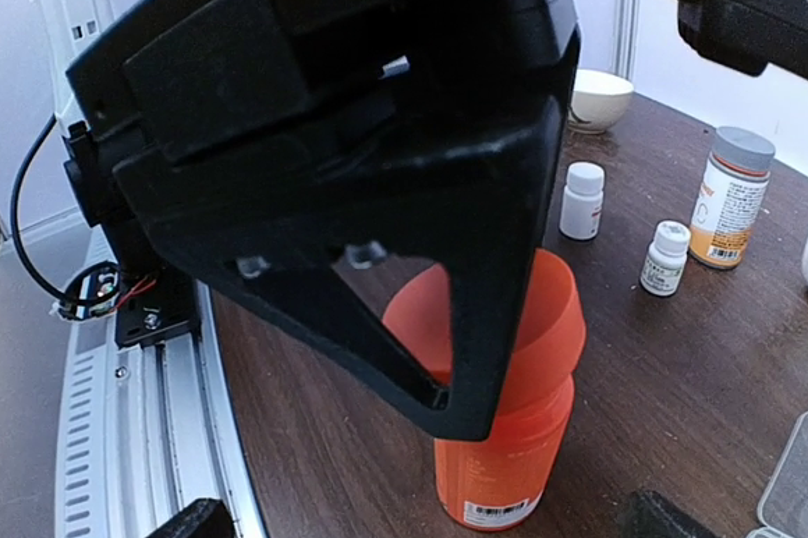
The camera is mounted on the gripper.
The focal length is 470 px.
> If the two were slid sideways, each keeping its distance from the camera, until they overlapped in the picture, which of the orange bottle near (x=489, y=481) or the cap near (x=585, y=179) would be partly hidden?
The cap
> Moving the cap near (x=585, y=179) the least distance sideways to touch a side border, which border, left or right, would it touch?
Right
